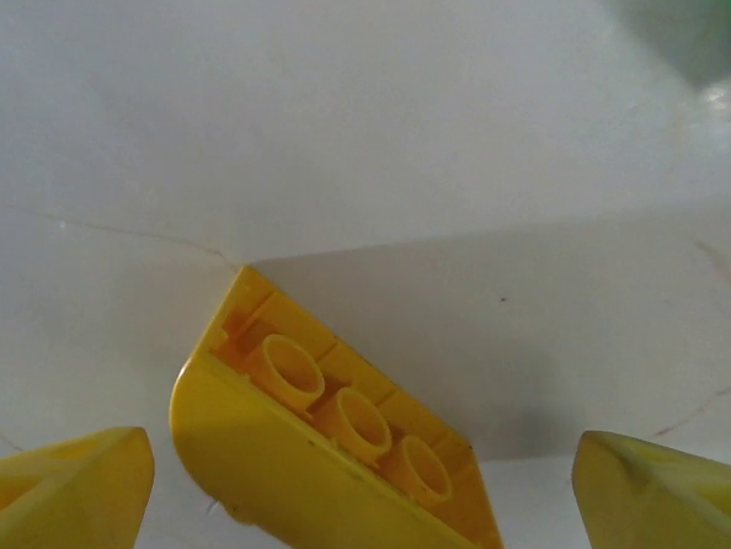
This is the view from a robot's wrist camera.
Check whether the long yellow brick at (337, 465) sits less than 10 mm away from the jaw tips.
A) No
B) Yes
A
